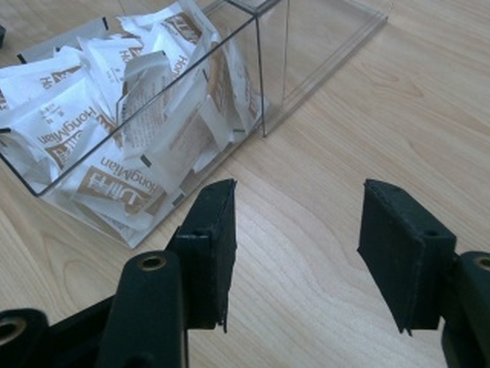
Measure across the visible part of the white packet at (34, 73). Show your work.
Actual size ≈ 4.7 cm
Edges: (2, 90), (72, 55)
Apparent size = √((72 - 2)² + (90 - 55)²) = 78 px
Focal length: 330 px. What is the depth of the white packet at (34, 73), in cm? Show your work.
Distance = focal length × actual size / apparent size = 330 × 4.7 / 78 = 19.9 cm
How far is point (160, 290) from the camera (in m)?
0.06
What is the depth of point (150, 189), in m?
0.20
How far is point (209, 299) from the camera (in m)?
0.08
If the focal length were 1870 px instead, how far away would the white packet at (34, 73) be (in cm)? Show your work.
Distance = focal length × actual size / apparent size = 1870 × 4.7 / 78 = 112.7 cm
